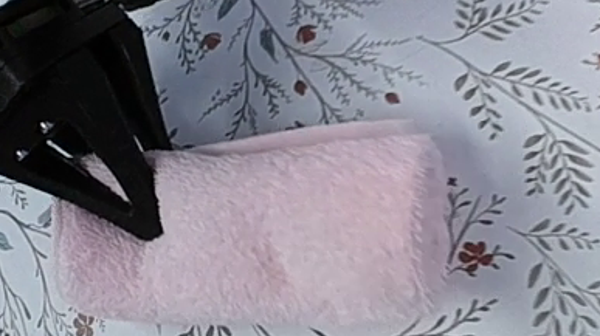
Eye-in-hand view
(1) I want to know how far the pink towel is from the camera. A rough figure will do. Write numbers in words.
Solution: seven inches
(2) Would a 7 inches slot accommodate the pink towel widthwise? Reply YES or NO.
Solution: YES
